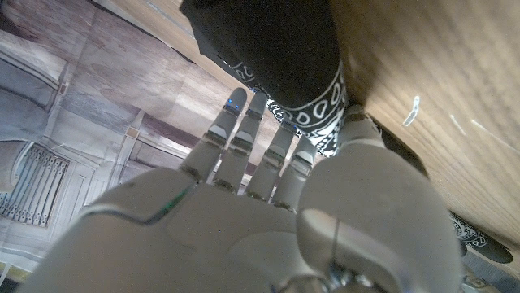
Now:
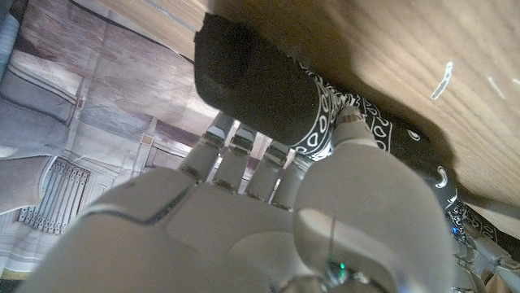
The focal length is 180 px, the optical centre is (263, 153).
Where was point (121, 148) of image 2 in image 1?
[104, 139]
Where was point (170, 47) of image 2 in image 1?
[162, 40]
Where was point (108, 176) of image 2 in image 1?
[89, 167]
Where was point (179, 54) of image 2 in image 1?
[171, 47]
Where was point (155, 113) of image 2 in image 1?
[143, 106]
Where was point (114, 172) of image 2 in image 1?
[96, 163]
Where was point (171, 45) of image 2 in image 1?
[162, 38]
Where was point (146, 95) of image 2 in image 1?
[134, 87]
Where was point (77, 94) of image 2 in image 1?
[60, 78]
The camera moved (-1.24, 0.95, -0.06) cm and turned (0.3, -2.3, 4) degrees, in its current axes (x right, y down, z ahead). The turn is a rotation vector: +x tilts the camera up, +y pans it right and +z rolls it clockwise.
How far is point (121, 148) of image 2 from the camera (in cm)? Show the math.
Same point in image 1: (104, 139)
Lens distortion: small
Without the rotation = (104, 139) rotated by (-0.3, 2.3, -4) degrees = (116, 151)
Parallax in x = 116 - 121 = -5 px, too small to triangulate
Estimated depth ~ 47.9 cm
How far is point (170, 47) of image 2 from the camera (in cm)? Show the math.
Same point in image 1: (162, 40)
Lens distortion: small, but non-square pixels can throw off triangulation
Estimated depth ~ 45.8 cm
